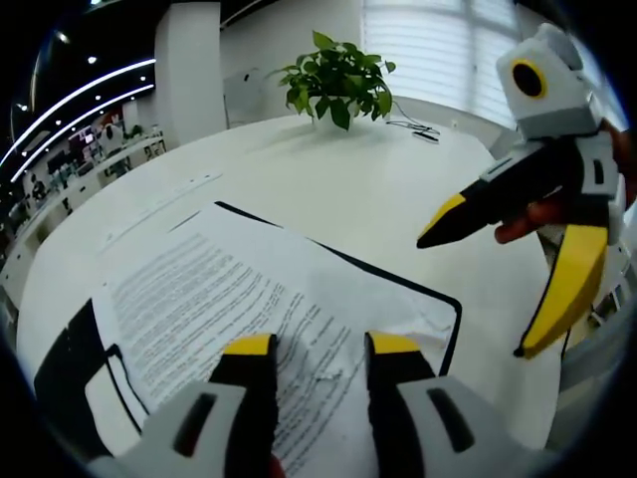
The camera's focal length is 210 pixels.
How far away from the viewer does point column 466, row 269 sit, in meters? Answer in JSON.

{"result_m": 0.173}

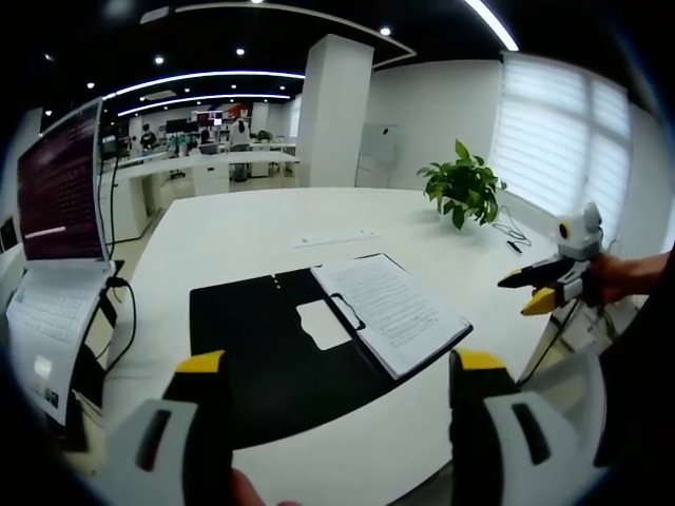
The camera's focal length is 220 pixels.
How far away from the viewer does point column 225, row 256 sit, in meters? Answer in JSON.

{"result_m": 0.501}

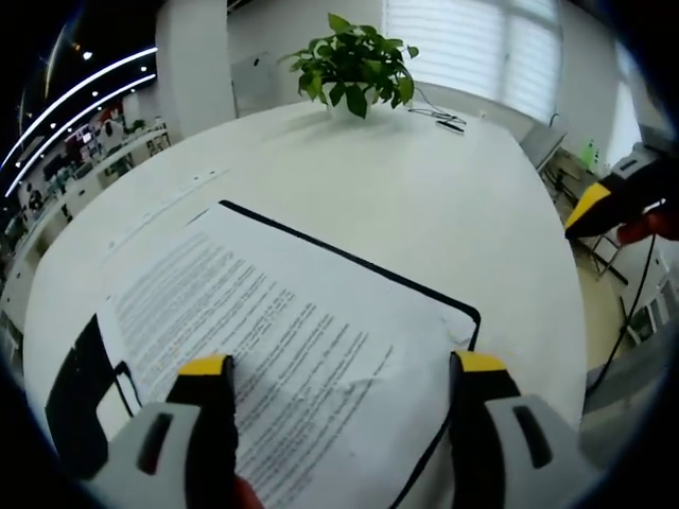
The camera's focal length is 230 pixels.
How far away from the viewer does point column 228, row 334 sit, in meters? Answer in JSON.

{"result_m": 0.130}

